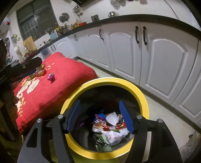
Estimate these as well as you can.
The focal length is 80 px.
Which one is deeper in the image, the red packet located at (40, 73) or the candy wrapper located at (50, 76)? red packet
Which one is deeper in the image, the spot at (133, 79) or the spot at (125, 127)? spot at (133, 79)
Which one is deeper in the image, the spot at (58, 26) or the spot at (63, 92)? spot at (58, 26)
